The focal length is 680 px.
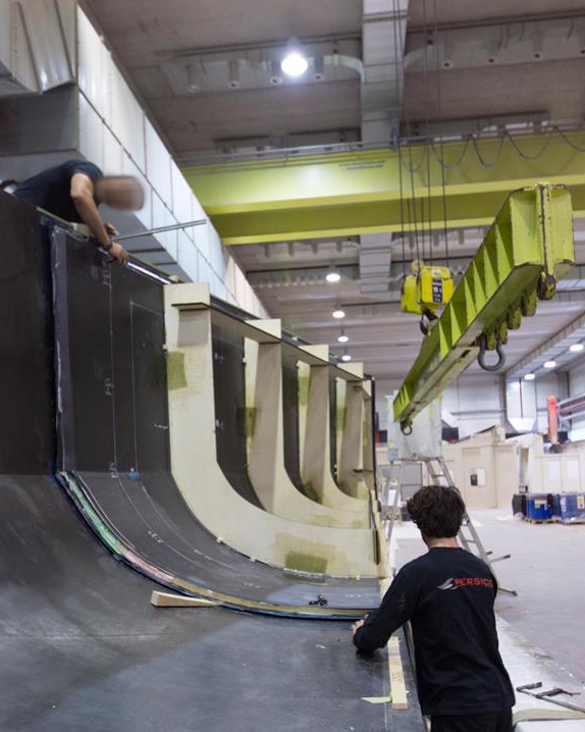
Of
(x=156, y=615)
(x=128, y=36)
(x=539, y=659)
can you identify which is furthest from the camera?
(x=128, y=36)

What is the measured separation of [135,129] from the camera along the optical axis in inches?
213

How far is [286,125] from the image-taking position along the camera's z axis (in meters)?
7.88

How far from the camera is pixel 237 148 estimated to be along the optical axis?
8.14m

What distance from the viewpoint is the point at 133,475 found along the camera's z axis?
3.41 meters

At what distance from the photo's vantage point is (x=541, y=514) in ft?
40.1

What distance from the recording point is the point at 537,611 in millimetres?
5176

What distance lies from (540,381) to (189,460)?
72.3 feet

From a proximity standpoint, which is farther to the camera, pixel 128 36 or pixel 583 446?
pixel 583 446

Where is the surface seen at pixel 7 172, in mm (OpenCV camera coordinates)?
(-1819, -1232, 4402)

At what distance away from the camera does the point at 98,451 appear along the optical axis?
317 centimetres

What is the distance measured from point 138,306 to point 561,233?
7.37 feet

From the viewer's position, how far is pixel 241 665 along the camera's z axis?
205 centimetres

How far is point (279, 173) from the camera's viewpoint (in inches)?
313

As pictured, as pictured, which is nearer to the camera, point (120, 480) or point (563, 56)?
point (120, 480)

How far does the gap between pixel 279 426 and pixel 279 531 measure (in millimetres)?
1479

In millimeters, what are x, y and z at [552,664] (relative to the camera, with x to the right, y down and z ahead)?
(1209, 1384, 3078)

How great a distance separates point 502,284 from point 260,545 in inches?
79.6

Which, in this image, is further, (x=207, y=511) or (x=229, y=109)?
(x=229, y=109)

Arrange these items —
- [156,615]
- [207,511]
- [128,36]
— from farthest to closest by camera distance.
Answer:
[128,36]
[207,511]
[156,615]

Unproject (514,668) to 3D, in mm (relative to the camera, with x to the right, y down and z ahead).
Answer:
(1020, 1391, 3055)

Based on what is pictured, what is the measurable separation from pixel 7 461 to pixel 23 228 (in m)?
0.97

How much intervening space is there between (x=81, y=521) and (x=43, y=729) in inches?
49.1
